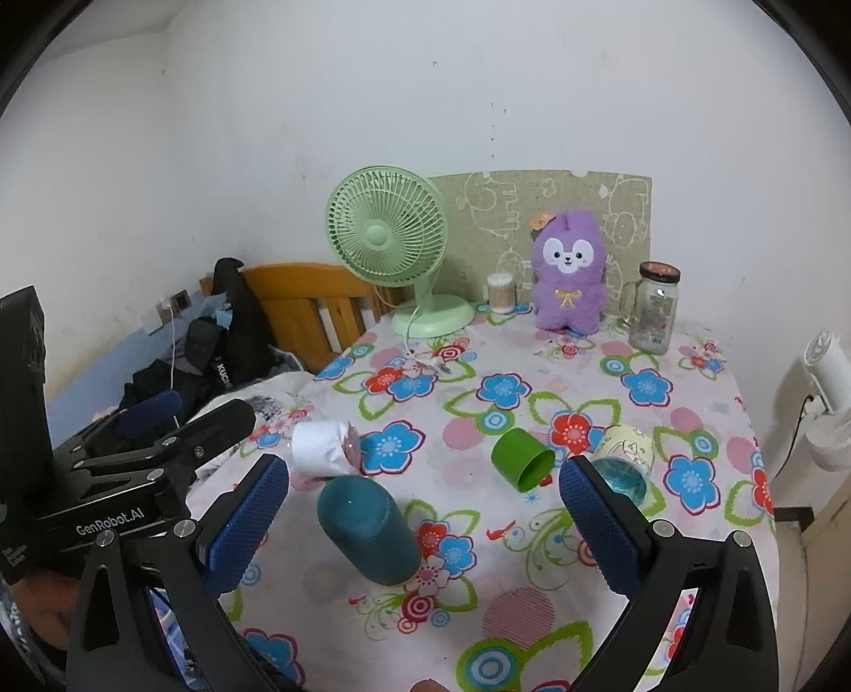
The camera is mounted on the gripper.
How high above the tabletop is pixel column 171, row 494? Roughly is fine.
around 9 in

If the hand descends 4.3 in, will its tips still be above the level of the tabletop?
yes

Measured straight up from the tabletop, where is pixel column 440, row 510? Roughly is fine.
around 0 in

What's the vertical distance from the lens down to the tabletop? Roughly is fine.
around 12 in

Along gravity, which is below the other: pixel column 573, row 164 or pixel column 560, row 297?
pixel column 560, row 297

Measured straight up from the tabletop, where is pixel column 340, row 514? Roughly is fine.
around 4 in

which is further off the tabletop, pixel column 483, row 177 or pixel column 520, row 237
pixel column 483, row 177

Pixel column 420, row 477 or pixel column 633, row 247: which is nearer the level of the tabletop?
pixel column 420, row 477

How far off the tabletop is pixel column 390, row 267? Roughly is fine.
around 6 in

